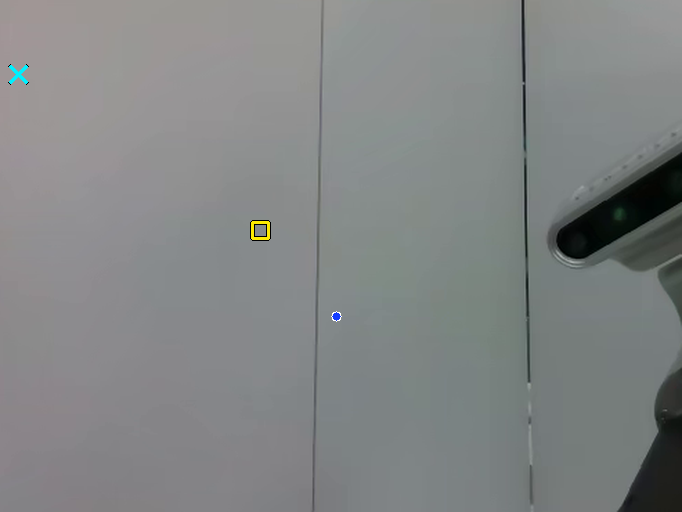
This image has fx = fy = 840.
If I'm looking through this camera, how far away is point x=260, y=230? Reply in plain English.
I'd estimate 633 mm.
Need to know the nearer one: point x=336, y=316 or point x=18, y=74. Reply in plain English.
Looks like point x=18, y=74.
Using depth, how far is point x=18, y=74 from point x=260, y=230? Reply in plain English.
About 209 mm, straight-line.
